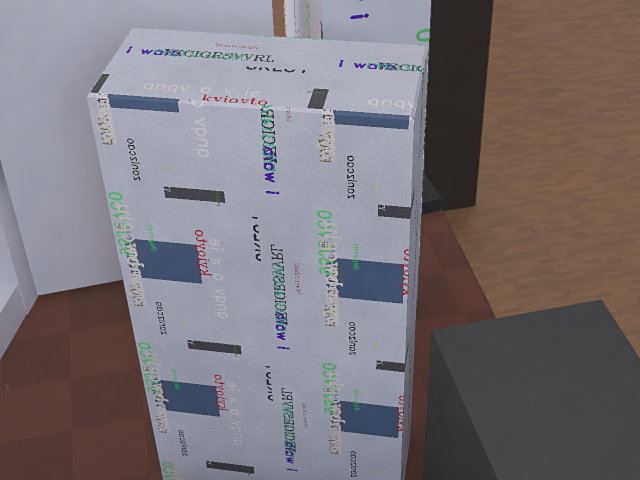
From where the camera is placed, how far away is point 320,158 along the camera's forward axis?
0.869 ft

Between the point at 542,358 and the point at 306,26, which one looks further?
the point at 306,26

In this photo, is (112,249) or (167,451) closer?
(167,451)

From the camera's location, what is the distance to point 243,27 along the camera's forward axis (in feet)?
1.293

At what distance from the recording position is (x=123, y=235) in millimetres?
294

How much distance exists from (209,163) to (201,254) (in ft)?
0.108

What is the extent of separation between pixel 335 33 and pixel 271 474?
15.4 centimetres

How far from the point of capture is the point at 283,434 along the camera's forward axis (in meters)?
0.339

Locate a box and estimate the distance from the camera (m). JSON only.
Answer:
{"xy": [268, 246], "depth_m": 0.287}

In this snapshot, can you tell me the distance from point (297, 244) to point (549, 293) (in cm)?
159.4

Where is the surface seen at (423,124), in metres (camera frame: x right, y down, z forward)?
(0.030, -0.033, 0.292)

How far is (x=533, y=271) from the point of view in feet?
6.127

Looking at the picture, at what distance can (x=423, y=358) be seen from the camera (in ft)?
1.370

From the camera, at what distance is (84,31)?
379 millimetres

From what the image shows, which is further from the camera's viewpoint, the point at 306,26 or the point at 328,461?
the point at 306,26

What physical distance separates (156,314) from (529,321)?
11.5 cm

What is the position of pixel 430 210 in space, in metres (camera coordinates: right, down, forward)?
(0.053, -0.014, 0.491)

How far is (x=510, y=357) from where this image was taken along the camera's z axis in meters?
0.302
